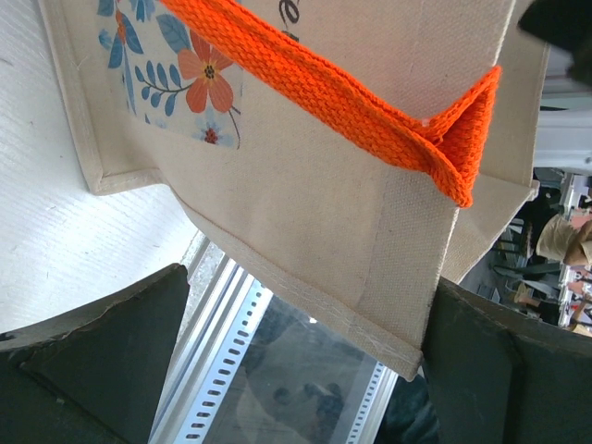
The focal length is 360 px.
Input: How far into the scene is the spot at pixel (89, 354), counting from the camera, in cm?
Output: Around 8.3 cm
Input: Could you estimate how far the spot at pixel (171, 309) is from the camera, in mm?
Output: Around 132 mm
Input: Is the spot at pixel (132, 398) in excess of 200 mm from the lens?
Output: No
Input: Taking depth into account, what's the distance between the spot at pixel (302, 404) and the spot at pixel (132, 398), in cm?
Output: Around 43.4 cm
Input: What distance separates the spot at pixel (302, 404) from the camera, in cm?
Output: Around 48.8 cm
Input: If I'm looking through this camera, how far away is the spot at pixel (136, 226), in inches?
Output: Around 10.7 in
